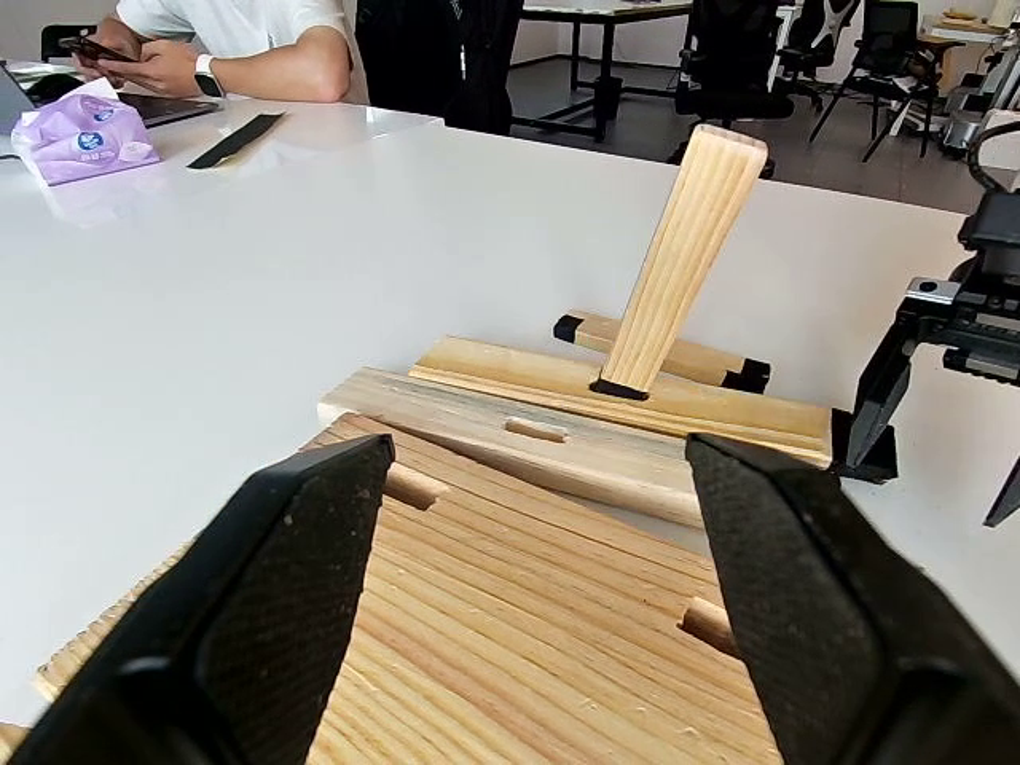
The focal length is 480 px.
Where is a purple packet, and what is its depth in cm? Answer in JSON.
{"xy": [83, 136], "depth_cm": 51.3}
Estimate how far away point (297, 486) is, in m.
0.067
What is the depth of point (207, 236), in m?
0.424
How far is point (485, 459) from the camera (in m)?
0.214
